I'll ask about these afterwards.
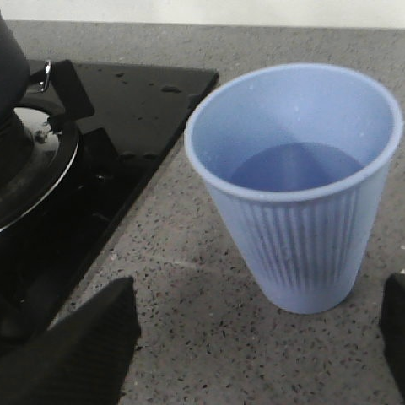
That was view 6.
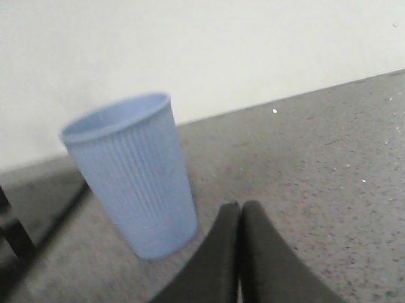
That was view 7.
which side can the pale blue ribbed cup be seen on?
left
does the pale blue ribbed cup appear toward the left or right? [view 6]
right
